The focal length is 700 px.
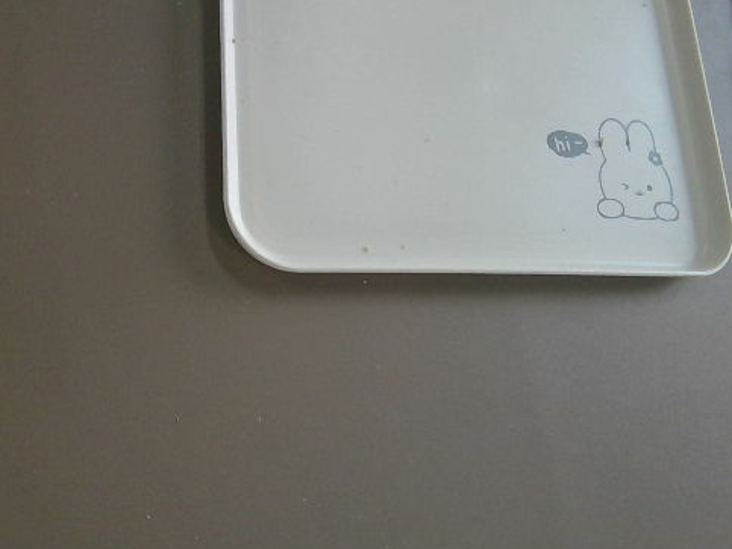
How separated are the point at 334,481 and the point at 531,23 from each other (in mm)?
285

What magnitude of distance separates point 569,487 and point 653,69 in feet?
0.87

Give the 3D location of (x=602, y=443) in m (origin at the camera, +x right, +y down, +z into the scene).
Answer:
(0.123, 0.088, 0.380)

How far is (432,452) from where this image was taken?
13.46 inches

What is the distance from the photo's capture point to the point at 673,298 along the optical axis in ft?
1.38

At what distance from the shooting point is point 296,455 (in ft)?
1.04

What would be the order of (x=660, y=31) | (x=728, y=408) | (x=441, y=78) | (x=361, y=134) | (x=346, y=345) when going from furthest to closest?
1. (x=660, y=31)
2. (x=728, y=408)
3. (x=441, y=78)
4. (x=361, y=134)
5. (x=346, y=345)

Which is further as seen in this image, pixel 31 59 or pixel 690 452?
pixel 690 452

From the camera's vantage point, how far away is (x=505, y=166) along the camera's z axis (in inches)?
15.41

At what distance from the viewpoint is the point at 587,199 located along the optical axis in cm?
40.8

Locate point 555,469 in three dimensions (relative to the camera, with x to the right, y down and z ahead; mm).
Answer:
(95, 98, 366)

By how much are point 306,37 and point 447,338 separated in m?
0.17

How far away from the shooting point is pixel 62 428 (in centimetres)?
28.2

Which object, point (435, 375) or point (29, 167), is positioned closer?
point (29, 167)

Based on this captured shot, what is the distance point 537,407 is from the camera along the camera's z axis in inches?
14.54

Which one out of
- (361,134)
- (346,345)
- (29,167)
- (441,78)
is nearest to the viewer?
(29,167)

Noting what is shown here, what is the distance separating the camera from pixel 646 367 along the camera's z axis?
401 mm

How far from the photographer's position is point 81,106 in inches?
12.21

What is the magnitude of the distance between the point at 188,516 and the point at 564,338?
211 mm

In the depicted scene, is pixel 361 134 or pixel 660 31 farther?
pixel 660 31

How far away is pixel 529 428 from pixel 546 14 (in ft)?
0.80

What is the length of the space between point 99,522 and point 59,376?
0.06m

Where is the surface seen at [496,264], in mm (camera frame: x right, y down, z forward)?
(68, -5, 374)
